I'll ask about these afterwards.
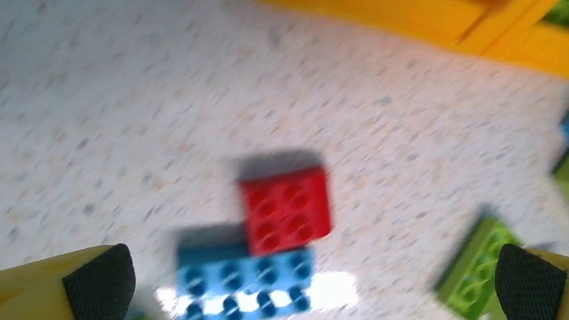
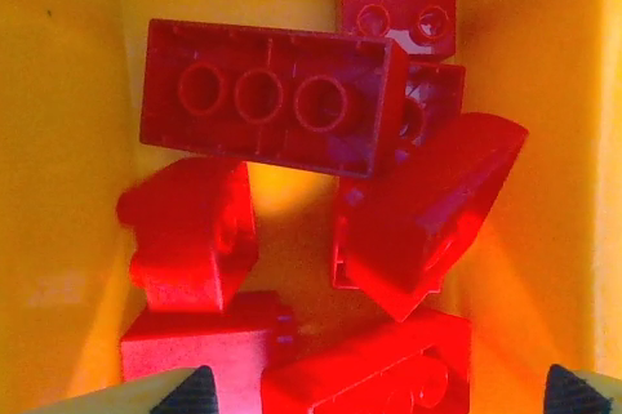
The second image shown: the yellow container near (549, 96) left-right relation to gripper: Right
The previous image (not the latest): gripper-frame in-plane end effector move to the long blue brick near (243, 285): Left by 3 cm; down by 7 cm
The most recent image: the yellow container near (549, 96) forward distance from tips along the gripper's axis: 4 cm
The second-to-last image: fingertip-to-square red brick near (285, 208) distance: 9 cm
